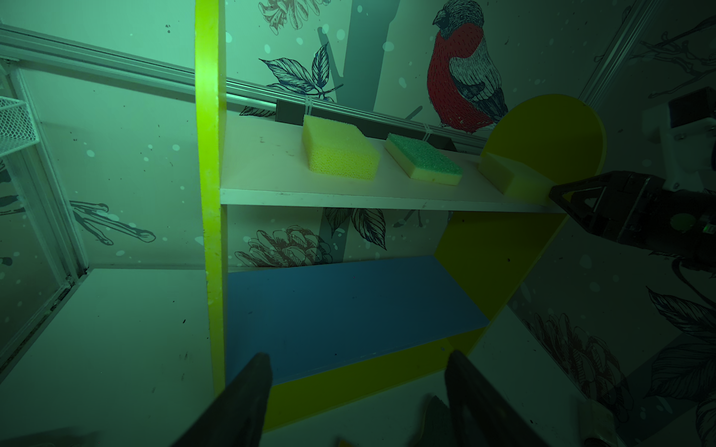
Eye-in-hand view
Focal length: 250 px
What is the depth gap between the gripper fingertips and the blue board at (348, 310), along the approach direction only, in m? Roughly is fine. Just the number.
0.28
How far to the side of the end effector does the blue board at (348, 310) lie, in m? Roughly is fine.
0.01 to the left
